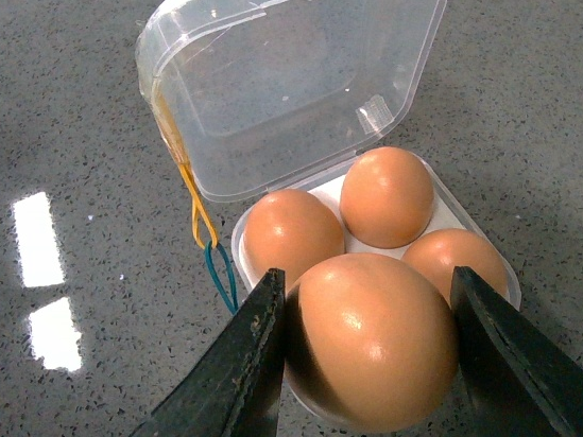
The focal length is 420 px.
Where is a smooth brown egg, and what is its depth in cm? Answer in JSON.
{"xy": [386, 193], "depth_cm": 17.6}
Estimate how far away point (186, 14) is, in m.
0.11
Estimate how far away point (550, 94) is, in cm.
28.1
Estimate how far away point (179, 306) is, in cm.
20.7
